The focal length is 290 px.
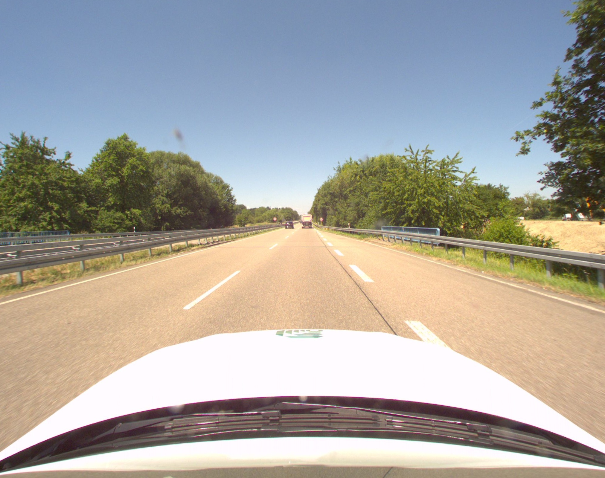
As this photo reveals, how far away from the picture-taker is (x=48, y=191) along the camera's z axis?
1141 inches

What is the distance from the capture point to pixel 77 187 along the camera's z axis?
33341 millimetres

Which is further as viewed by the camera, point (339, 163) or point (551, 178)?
point (339, 163)

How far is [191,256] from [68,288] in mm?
6787

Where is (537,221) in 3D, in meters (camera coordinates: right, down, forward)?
(35.08, -2.69, 44.21)

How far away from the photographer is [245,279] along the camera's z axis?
790 cm

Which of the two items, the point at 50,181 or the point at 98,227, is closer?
the point at 50,181

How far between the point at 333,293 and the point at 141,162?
39314 millimetres

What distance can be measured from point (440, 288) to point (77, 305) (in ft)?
24.9

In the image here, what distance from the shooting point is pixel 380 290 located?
6.61 metres

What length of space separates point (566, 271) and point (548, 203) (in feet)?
8.08

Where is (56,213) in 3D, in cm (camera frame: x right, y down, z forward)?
(-2517, -258, 2895)

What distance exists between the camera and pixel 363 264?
35.0ft

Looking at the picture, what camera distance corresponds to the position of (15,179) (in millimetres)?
29101

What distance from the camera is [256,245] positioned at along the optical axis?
20.2 m

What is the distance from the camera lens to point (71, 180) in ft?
105

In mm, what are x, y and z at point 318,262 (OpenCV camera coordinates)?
(610, 874, 11116)

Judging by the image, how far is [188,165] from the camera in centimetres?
5663

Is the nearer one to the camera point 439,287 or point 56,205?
point 439,287

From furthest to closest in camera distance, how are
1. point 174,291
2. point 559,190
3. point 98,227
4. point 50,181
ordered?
point 98,227 > point 50,181 > point 559,190 > point 174,291

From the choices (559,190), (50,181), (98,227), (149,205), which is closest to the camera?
(559,190)

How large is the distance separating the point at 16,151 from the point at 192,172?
2647 centimetres

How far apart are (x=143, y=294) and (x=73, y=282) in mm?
2909
